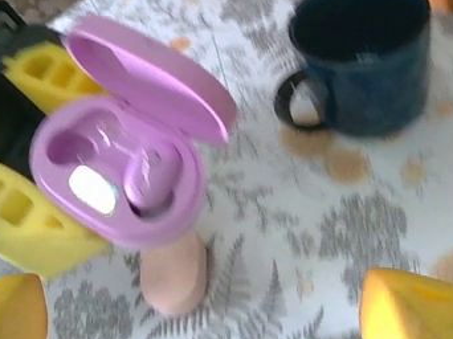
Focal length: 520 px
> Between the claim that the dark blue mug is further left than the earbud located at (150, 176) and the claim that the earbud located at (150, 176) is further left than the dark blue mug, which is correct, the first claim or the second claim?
the second claim
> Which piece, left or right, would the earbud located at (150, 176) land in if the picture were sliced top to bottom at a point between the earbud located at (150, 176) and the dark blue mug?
left
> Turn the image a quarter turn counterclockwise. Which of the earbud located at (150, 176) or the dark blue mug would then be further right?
the earbud
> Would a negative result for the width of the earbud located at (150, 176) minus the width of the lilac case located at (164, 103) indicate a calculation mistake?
no
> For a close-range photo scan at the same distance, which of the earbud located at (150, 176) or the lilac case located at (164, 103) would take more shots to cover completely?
the lilac case
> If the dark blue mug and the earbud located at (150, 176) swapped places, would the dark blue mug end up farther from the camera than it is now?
no
